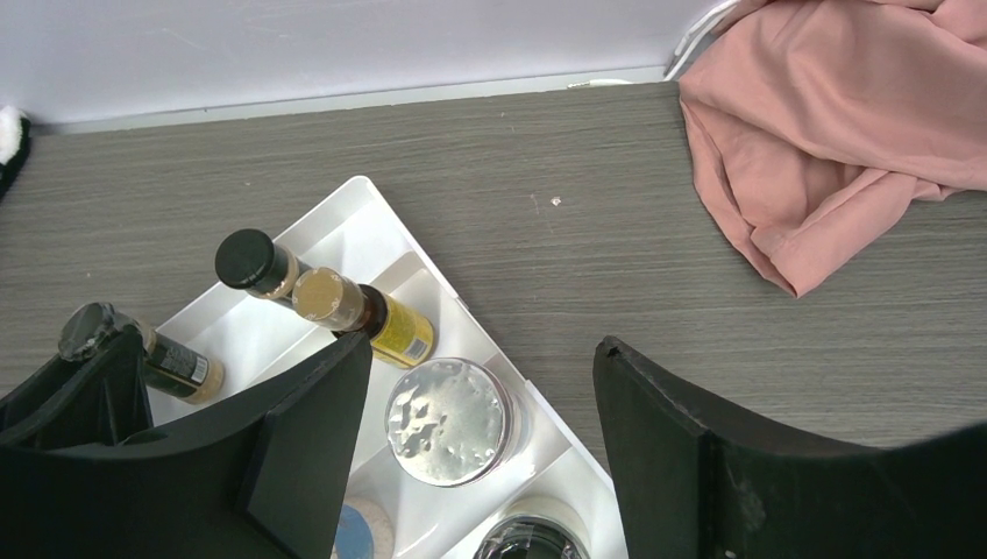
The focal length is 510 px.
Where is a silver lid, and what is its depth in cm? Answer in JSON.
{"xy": [451, 418], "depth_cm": 22.6}
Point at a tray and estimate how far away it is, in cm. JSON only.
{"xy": [350, 238], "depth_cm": 42.8}
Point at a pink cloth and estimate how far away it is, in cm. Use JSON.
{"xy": [833, 92], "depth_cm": 32.3}
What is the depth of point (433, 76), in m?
0.47
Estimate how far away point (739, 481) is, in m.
0.06
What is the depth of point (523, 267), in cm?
40.1
